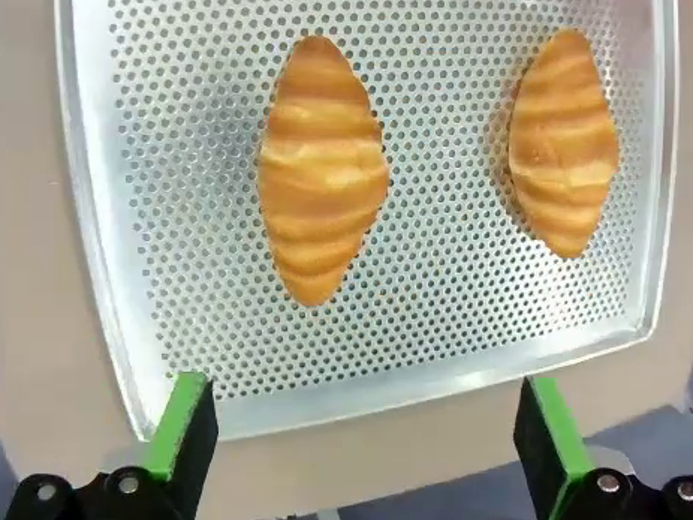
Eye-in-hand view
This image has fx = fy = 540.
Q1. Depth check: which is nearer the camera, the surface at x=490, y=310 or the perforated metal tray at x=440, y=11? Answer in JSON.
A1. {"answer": "perforated metal tray at x=440, y=11"}

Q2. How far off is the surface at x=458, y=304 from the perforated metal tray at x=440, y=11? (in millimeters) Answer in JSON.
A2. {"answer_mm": 190}

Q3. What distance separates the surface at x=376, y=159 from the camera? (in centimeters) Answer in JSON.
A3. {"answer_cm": 27.6}

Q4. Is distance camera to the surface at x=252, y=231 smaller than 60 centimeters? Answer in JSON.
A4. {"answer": true}

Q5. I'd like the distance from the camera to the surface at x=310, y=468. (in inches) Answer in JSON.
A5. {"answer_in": 15.0}

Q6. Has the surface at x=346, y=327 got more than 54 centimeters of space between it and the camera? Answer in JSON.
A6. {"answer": false}

